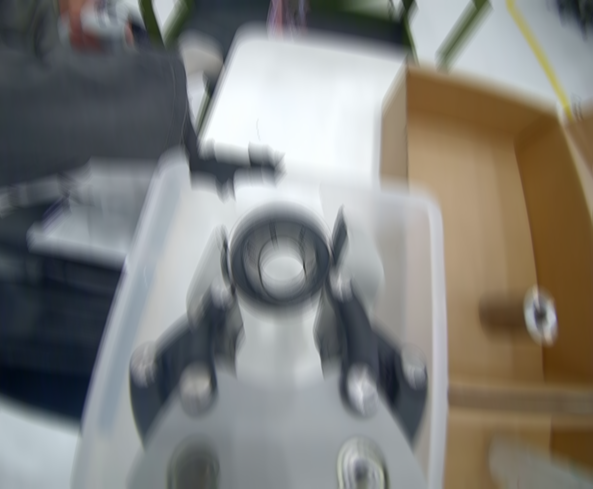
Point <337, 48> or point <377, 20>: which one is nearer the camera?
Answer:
point <337, 48>
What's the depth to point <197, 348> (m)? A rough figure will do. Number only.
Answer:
0.07
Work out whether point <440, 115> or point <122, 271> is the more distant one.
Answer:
point <122, 271>
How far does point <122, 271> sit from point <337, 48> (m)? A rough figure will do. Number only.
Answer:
0.60
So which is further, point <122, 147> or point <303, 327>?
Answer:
point <122, 147>
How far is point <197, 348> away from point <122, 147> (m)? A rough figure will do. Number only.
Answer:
0.32
